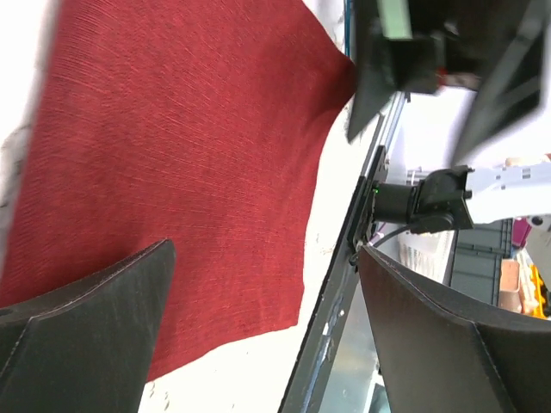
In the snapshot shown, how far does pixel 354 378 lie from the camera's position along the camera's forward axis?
2.042ft

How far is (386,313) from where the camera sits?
0.360 ft

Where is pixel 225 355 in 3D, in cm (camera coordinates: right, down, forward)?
(-3.8, 10.6, 24.4)

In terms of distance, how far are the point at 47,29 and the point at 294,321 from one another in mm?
284

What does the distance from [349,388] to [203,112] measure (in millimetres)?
588

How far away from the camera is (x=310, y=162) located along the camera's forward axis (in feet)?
1.050

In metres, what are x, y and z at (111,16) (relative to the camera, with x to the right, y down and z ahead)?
(-0.067, -0.078, 0.134)

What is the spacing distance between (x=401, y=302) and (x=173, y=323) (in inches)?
5.17

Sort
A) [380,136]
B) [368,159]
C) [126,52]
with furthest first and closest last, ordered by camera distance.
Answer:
[380,136] → [368,159] → [126,52]

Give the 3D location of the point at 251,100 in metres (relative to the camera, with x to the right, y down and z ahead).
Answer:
(-0.017, -0.074, 0.225)

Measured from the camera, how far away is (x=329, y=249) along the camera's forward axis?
1.360ft

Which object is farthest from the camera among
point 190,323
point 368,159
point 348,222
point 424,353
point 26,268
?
point 368,159

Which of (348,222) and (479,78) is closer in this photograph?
(479,78)

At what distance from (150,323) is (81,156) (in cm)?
7.0

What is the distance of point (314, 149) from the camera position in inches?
12.76

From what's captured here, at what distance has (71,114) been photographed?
126 mm

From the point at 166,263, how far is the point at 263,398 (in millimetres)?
229

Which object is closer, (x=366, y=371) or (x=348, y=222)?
(x=348, y=222)

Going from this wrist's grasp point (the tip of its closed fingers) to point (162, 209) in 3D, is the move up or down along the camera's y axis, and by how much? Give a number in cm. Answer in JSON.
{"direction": "up", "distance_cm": 1.9}

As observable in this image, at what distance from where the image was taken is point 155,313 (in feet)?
0.420

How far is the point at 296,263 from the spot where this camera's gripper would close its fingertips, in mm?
174

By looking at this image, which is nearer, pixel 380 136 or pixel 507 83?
pixel 507 83

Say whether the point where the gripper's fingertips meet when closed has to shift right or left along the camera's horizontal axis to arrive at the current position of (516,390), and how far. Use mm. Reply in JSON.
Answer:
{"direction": "right", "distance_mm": 45}

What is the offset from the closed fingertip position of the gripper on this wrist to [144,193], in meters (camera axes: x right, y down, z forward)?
(-0.057, -0.027, 0.009)

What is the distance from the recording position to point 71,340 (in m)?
0.077

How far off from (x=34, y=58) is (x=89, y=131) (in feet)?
0.094

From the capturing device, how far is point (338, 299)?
1.546 feet
